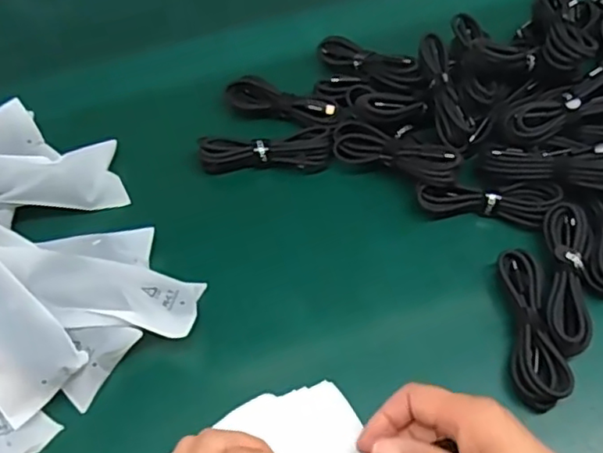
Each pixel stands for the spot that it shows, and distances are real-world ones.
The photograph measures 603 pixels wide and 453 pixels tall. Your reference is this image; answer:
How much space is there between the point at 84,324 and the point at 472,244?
29.1 centimetres

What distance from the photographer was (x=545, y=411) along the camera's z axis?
388 mm

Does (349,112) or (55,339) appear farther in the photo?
(349,112)

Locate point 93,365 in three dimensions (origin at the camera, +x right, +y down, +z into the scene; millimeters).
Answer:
(-140, 93, 402)

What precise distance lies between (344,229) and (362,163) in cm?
5.8

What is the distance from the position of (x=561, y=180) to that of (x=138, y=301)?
12.77 inches

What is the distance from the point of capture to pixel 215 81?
562 millimetres

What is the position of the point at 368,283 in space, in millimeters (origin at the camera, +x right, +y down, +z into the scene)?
(51, 43, 455)

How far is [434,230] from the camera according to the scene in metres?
0.470

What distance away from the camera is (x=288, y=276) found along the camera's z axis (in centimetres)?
46.4

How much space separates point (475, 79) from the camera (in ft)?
1.625

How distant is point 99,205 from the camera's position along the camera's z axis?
1.603ft

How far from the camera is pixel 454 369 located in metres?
0.404

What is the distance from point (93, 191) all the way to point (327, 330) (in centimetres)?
22.0

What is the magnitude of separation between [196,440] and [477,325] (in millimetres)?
217

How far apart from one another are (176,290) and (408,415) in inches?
7.29

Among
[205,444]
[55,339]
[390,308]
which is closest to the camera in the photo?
[205,444]

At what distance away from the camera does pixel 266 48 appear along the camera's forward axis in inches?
24.16

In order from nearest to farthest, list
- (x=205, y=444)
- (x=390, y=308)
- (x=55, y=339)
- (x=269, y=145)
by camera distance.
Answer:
(x=205, y=444), (x=55, y=339), (x=390, y=308), (x=269, y=145)

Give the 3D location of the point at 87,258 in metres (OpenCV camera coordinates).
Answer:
(-0.155, 0.023, 0.433)

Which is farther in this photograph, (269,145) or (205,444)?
(269,145)

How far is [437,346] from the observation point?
0.417 m

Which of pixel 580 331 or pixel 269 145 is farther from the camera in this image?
pixel 269 145
